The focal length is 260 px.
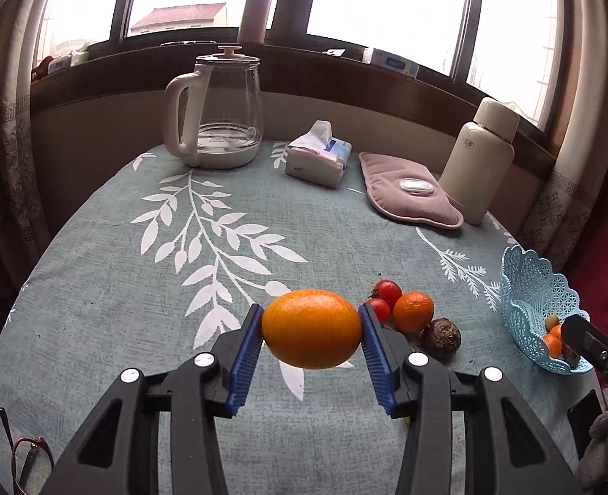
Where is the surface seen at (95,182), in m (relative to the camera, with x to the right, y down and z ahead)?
(-0.628, -0.190, 0.579)

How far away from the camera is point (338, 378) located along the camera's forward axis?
18.4 cm

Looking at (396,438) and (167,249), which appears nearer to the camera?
(396,438)

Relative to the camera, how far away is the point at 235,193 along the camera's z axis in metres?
0.346

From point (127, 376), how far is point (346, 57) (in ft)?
2.275

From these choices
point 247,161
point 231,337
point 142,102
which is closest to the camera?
point 231,337

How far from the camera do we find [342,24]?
20.95 inches

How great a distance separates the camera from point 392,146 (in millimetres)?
618

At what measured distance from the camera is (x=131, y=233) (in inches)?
9.71

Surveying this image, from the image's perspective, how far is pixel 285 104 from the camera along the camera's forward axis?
0.545m

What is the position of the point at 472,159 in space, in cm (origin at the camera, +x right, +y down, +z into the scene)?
(30.8, -16.1, 38.4)

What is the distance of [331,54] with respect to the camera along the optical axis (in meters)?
0.483

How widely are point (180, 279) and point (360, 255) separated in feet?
0.653

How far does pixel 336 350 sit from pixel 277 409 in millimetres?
95

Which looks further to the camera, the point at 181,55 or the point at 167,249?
the point at 181,55

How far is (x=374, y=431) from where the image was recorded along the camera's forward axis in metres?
0.149

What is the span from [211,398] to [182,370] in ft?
0.046

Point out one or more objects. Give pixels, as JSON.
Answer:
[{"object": "dark-framed bay window", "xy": [381, 1]}]
